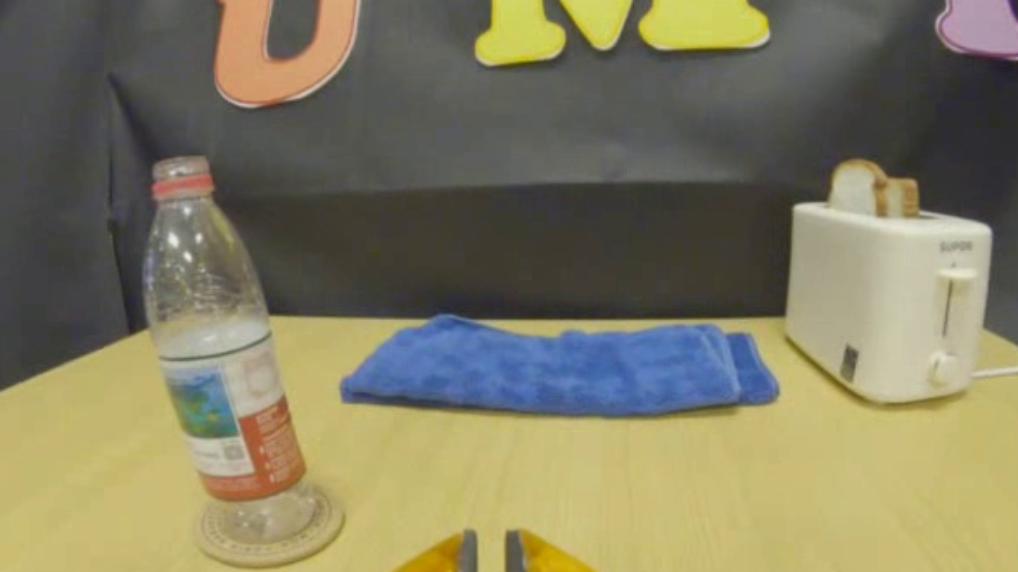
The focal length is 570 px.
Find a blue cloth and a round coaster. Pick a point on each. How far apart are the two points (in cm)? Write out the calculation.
Blue cloth: at (671, 368), depth ≈ 47.2 cm
Round coaster: at (241, 553), depth ≈ 26.2 cm
Difference in the image plane ≈ 30.8 cm
Depth difference = 47.2 - 26.2 = 21.0 cm
Total distance = √(difference in the image plane² + depth difference²) = √(30.8² + 21.0²) = 37.3 cm
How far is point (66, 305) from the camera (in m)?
0.80
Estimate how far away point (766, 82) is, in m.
0.53
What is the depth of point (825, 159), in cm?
54.3
